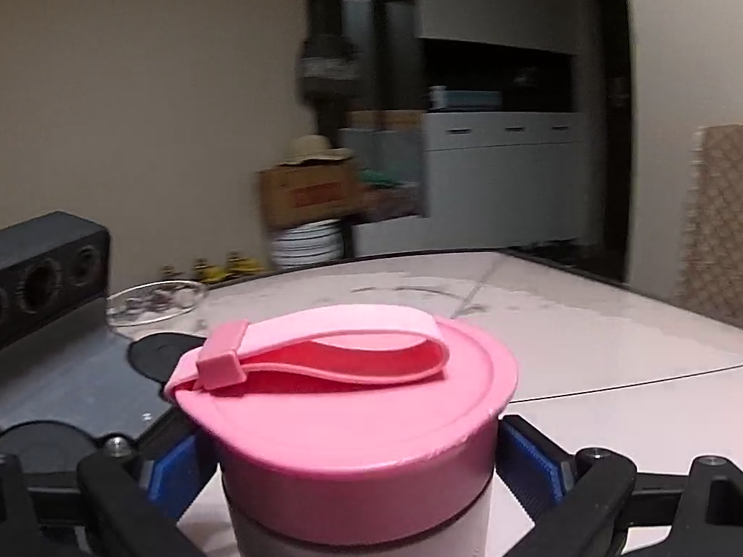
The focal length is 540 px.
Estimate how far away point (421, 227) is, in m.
2.514
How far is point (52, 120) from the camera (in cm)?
188.4
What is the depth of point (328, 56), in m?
2.272
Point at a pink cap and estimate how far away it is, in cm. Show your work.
Position in the image: (352, 427)
Opposite edges: (202, 428), (497, 424)
Apparent span = √((497 − 202)² + (428 − 424)²) = 295 px
Actual span ≈ 6.8 cm
Depth = focal length × actual span ÷ apparent span = 540 × 6.8 ÷ 295 = 12.4 cm
